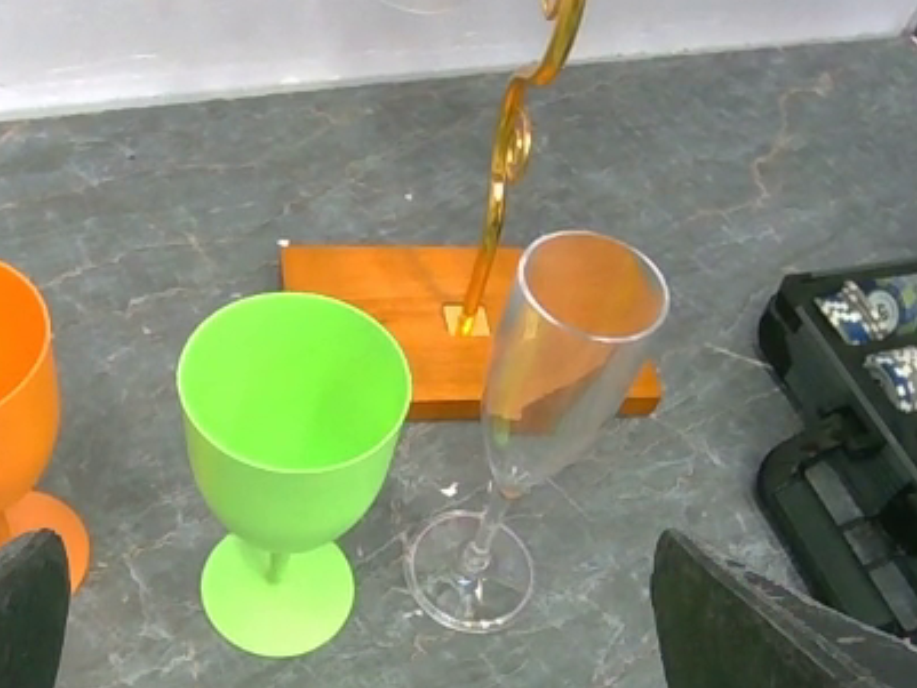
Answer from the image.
Query: Splitting the image down the middle and listing items per half, on which half's list, right or left, does the green cup appear? Format: JSON
Result: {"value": "left"}
Query: If this photo were flipped top-to-bottom, on which side would the green cup appear, right or left? Format: JSON
Result: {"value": "left"}
